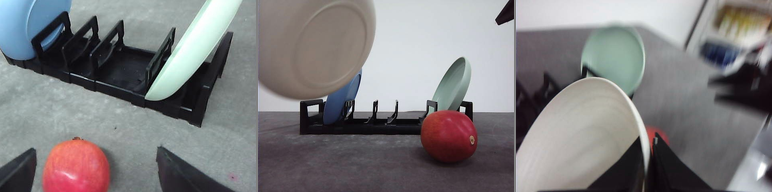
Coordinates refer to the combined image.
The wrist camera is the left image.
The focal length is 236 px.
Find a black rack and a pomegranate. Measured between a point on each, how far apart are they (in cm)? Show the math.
Black rack: at (122, 73), depth ≈ 42.0 cm
Pomegranate: at (76, 175), depth ≈ 24.4 cm
Offset across the image ≈ 14.2 cm
Depth offset = 42.0 − 24.4 = 17.6 cm
Straight-line distance = √(offset across the image² + depth offset²) = √(14.2² + 17.6²) = 22.6 cm
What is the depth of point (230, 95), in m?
0.36
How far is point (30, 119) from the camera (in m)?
0.39
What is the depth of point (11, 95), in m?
0.44
